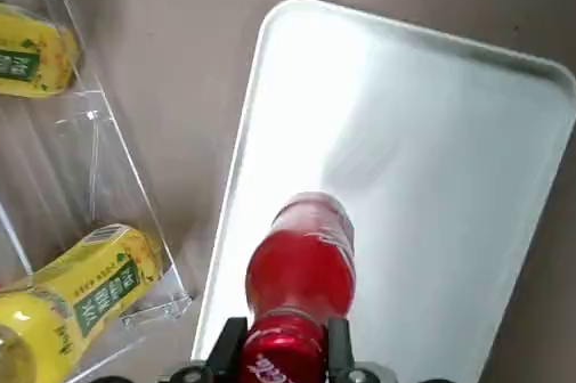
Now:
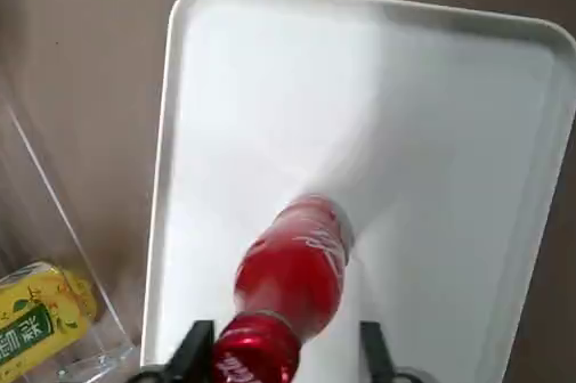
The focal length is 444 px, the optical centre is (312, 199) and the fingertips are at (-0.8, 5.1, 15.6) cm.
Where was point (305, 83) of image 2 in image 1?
[357, 92]
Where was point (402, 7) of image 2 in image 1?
[436, 37]
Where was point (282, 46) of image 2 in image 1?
[344, 60]
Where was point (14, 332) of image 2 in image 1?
[119, 279]
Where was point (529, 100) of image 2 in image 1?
[534, 124]
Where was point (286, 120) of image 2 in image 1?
[340, 122]
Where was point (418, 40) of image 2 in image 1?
[447, 66]
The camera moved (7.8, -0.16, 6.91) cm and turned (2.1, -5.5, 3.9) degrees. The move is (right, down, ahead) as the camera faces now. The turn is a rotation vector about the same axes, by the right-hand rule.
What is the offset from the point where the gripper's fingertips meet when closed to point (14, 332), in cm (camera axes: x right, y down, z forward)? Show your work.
Same point in image 1: (119, 279)
Lens distortion: small
With the camera's turn undone = (119, 279) rotated by (-2.1, 5.5, -3.9) degrees = (173, 304)
Disparity in x = 173 - 14 = 159 px
Pixels from centre = 173 - 312 = -139 px
Depth = (focal length * move right - pixels from centre * move ahead) / disparity = (444 * 7.8 - (-139) * 6.91) / 159 = (3463.2 - (-960.49)) / 159 = 4423.69 / 159 = 27.8 cm
Right of the camera: about -18.9 cm
Down from the camera: about 8.5 cm
From the fingertips = (right, down, depth) - fingertips = (-18.9, 8.5, 27.8) - (-0.8, 5.1, 15.6) = (-18.1, 3.4, 12.2) cm
Between the fingers? no
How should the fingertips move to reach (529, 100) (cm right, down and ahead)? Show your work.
Same point in image 1: (534, 124)
Lens distortion: small
With the camera's turn undone = (534, 124) rotated by (-2.1, 5.5, -3.9) degrees = (583, 120)
Disparity in x = 583 - 529 = 54 px
Pixels from centre = 583 - 312 = 271 px
Depth = (focal length * move right - pixels from centre * move ahead) / disparity = (444 * 7.8 - 271 * 6.91) / 54 = (3463.2 - 1872.61) / 54 = 1590.59 / 54 = 29.5 cm
Right of the camera = (x - centre x) * depth / focal length = (529 - 312) * 29.5 / 444 = 14.4 cm
Down from the camera = (y - centre y) * depth / focal length = (100 - 199) * 29.5 / 444 = -6.6 cm
From the fingertips = (right, down, depth) - fingertips = (14.4, -6.6, 29.5) - (-0.8, 5.1, 15.6) = (15.2, -11.7, 13.9) cm
Between the fingers? no
